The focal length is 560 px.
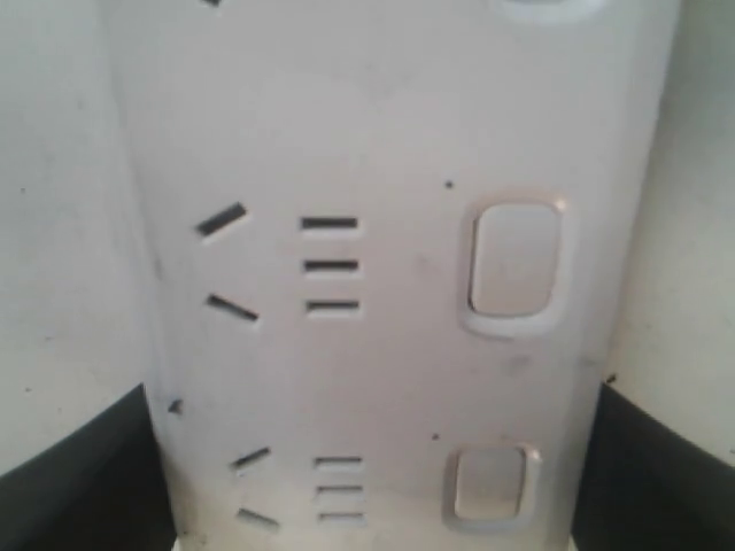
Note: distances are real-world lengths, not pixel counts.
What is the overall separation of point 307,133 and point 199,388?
0.03 meters

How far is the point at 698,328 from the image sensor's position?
10.4 centimetres

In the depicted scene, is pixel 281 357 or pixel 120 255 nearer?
pixel 281 357

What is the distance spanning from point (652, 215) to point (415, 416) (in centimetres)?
5.6

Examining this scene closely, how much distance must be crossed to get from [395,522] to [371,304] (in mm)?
35

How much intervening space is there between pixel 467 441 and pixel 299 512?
0.02 metres

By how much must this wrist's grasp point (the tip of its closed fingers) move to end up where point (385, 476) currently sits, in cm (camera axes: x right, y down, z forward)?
(0.1, -0.3, -4.7)

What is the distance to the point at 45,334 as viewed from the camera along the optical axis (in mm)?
111

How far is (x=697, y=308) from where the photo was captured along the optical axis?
10.2cm

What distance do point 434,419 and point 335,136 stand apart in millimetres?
36

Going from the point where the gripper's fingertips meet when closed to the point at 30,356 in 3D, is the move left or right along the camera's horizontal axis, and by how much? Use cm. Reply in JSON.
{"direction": "left", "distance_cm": 6.8}

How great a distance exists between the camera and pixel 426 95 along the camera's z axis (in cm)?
5.9

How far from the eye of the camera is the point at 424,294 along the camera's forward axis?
0.199ft

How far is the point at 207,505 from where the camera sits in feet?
0.26

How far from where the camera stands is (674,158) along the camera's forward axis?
9.2cm

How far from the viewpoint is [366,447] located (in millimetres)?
71

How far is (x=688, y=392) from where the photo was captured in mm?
110

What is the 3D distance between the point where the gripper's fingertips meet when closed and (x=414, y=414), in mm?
53

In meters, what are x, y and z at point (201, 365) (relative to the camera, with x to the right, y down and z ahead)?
(-0.019, 0.013, 0.066)

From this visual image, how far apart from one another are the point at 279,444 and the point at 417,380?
0.064 feet

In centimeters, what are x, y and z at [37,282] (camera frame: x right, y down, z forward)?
(-6.1, 0.6, 10.5)

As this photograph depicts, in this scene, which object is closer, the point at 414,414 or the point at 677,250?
the point at 414,414

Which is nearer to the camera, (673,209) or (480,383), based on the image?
(480,383)

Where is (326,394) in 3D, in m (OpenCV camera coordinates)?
(-0.005, 0.017, 0.066)
